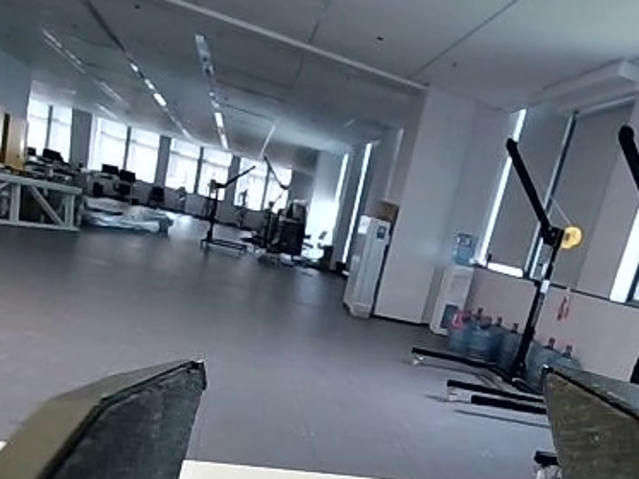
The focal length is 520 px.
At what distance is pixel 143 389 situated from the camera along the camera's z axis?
0.255 feet

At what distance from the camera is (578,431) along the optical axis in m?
0.076

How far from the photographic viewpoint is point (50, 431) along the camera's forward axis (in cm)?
6.4

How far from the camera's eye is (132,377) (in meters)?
0.081

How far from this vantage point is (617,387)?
72mm

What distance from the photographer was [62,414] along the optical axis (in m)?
0.067

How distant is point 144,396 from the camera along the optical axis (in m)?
0.078

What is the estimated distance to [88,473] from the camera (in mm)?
63
